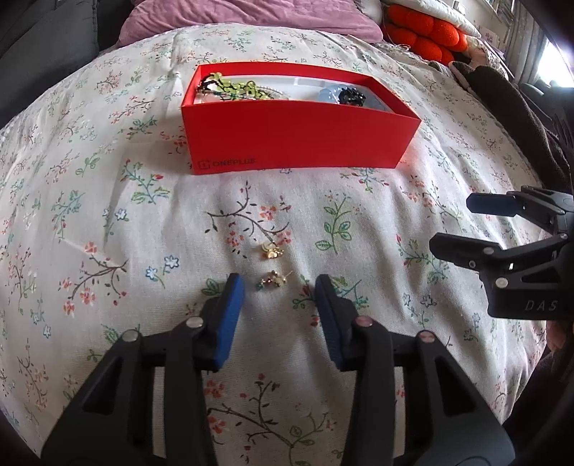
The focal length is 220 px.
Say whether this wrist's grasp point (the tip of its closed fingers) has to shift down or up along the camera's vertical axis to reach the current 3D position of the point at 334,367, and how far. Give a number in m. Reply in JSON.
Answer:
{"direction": "down", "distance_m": 0.038}

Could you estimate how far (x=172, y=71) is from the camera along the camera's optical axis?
0.759 ft

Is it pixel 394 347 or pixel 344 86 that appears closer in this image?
pixel 394 347

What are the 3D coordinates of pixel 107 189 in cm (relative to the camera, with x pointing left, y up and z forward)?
(12.7, 2.7, 12.8)

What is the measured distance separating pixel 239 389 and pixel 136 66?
0.418m

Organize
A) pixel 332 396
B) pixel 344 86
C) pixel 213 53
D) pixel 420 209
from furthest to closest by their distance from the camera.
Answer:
pixel 213 53 > pixel 344 86 > pixel 420 209 > pixel 332 396

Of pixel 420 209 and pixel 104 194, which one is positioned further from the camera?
pixel 420 209

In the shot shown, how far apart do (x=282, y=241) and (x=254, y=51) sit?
322 mm

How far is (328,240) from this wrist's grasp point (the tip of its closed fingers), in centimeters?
4.1

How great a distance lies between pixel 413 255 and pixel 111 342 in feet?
0.650

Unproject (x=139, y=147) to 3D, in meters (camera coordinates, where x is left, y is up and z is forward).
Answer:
(0.118, 0.067, 0.153)

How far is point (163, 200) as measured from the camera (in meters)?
0.133

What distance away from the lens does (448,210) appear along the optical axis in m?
0.159

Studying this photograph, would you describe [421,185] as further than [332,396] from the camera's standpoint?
Yes

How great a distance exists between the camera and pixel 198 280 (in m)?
0.113

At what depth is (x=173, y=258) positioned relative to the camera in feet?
0.381

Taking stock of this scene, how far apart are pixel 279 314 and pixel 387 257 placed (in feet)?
0.261

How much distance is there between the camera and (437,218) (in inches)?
5.91

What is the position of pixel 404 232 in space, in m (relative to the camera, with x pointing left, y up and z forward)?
(-0.093, -0.005, 0.143)

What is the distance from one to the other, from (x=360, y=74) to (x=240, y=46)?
218 millimetres

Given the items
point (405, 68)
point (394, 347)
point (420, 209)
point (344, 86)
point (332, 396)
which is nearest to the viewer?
point (394, 347)

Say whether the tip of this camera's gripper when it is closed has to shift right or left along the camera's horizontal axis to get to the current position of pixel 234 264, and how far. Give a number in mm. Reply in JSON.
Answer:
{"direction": "left", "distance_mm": 24}

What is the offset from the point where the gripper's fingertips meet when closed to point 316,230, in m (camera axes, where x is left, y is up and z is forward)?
(-0.025, 0.032, 0.007)

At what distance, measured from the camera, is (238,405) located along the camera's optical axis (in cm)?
7.7

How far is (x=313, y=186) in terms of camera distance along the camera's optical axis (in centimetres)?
15.2

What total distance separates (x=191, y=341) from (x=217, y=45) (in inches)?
15.42

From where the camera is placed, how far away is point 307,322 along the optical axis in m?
0.107
